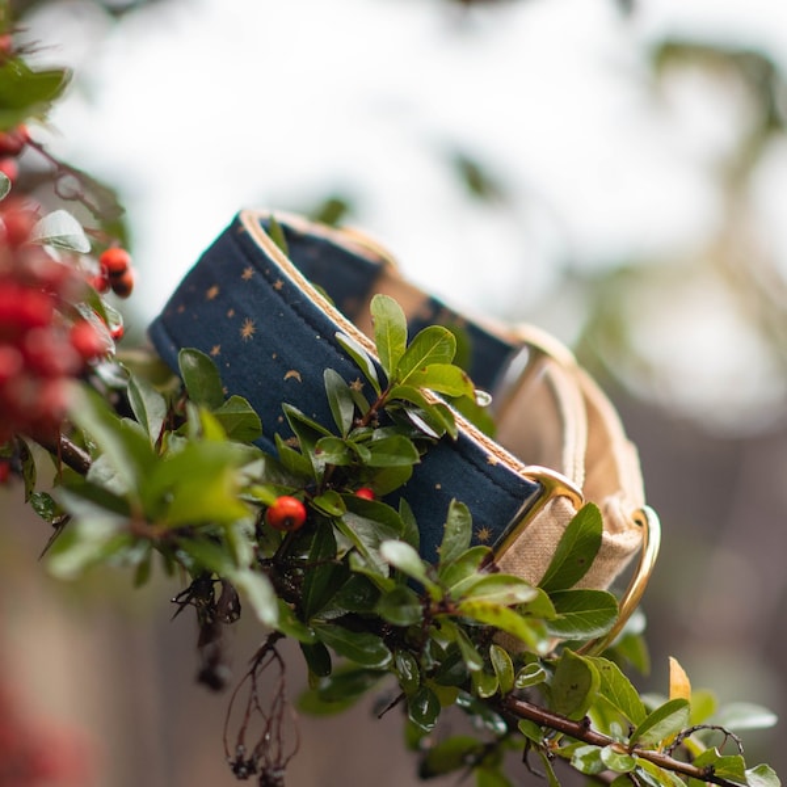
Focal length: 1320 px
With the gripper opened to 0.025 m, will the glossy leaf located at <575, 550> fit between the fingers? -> Yes.
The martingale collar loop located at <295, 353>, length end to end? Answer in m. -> around 0.142 m
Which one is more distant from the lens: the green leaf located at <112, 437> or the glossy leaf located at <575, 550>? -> It would be the glossy leaf.
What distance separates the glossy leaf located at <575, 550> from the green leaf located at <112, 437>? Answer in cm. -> It's about 12.8 cm.
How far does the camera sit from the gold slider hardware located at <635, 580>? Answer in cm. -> It's 34.2 cm away.
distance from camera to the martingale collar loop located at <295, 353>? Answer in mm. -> Roughly 344 mm.
